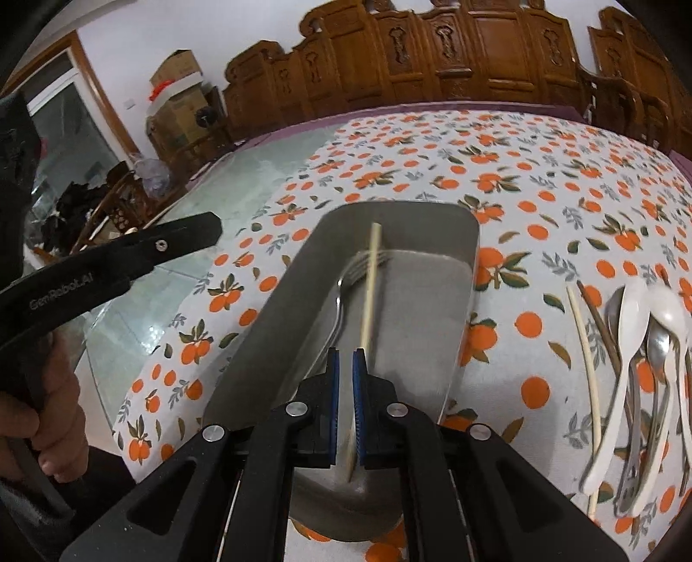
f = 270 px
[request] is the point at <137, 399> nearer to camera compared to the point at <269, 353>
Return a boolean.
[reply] false
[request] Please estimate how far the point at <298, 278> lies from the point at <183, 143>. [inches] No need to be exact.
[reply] Around 76 inches, point to point.
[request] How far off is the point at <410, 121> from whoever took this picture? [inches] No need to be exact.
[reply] Estimated at 18 inches.
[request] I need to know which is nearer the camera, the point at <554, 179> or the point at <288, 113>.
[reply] The closer one is the point at <554, 179>.
